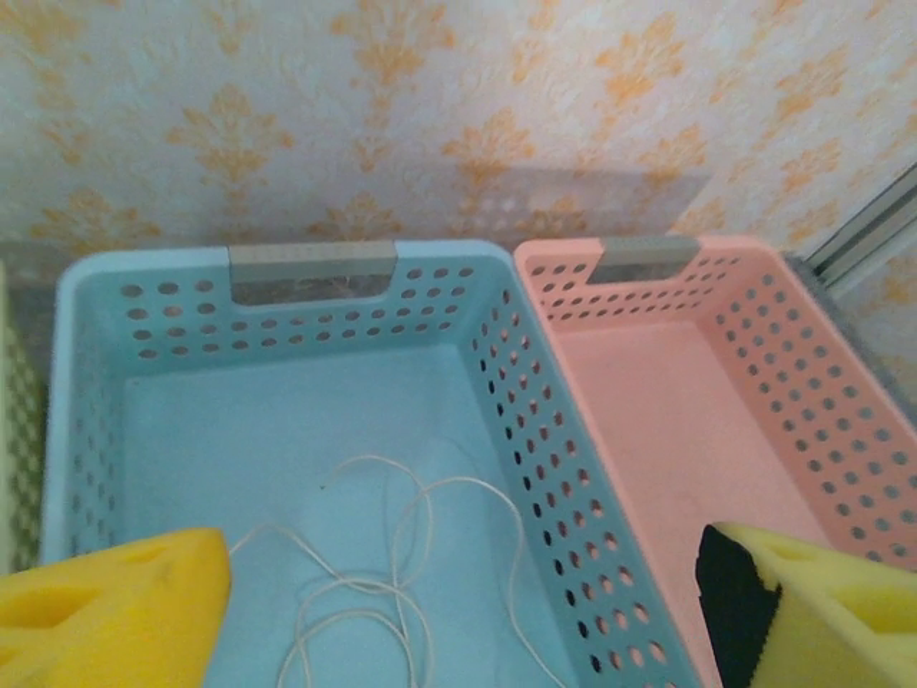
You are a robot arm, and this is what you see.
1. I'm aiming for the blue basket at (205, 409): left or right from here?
left
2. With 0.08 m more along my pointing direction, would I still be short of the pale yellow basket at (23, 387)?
yep
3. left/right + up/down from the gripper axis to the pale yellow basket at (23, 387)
0.168 m left, 0.037 m down
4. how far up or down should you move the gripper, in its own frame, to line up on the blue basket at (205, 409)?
0.086 m down
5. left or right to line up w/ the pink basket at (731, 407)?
right
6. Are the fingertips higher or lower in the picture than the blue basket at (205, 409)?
lower
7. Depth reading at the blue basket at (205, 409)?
0.293 m
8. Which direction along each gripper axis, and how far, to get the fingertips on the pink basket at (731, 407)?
0.195 m right, 0.143 m down, 0.276 m forward
